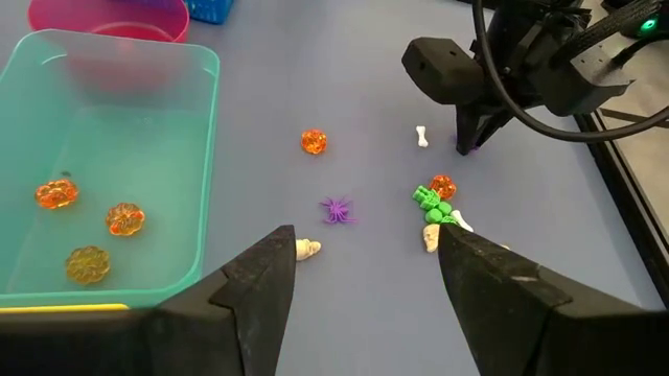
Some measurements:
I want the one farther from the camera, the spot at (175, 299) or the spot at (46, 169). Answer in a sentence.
Seen from the camera, of the spot at (175, 299) and the spot at (46, 169) the further one is the spot at (46, 169).
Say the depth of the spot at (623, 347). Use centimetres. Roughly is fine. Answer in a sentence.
The z-distance from the camera to the spot at (623, 347) is 5cm.
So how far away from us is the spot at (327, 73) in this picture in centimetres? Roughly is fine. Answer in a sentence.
In this image, the depth of the spot at (327, 73) is roughly 37cm.
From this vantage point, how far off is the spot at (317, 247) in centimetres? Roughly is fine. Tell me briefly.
From the lens, the spot at (317, 247) is about 26cm away.
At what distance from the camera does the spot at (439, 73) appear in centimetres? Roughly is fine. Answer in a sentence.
From where the picture was taken, the spot at (439, 73) is about 25cm away.
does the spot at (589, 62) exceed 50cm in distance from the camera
No
